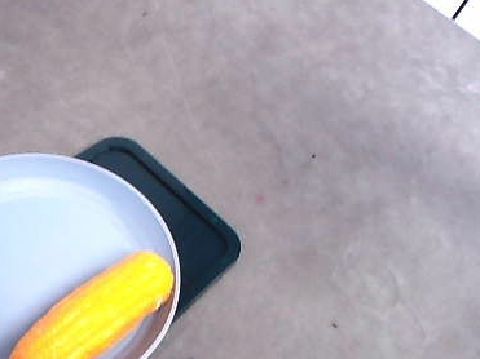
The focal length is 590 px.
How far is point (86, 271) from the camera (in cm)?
46.3
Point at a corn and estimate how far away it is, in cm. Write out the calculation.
Pixel: (102, 309)
Edge pixels: (65, 298), (104, 349)
Size in pixels = sqrt((104 - 65)**2 + (349 - 298)**2) = 64 px
Actual size ~ 4.6 cm
Depth = focal length * actual size / size in pixels = 590 * 4.6 / 64 = 42.4 cm
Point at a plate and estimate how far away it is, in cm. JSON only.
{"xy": [16, 227], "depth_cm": 47.0}
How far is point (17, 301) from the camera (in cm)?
43.6
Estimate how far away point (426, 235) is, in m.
0.580
